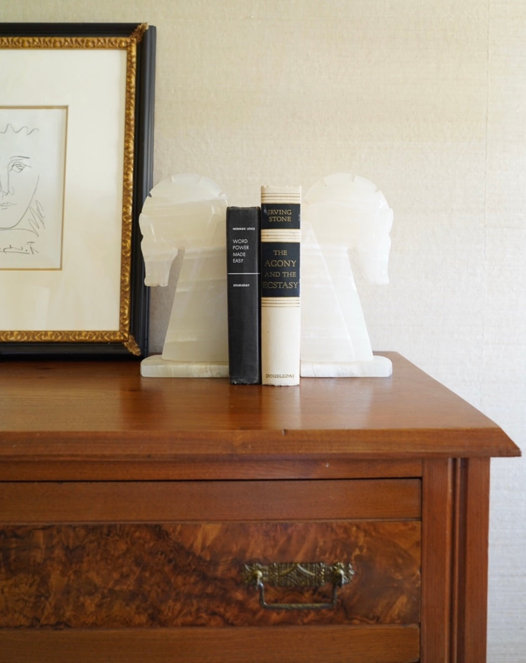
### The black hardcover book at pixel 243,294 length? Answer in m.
roughly 0.19 m

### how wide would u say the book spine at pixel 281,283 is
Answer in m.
roughly 0.04 m

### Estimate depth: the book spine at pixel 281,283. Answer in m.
roughly 0.99 m

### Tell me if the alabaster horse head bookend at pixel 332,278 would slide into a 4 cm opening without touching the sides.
no

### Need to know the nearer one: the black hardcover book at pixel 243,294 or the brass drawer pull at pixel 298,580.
the brass drawer pull

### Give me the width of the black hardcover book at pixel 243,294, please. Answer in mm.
roughly 34 mm

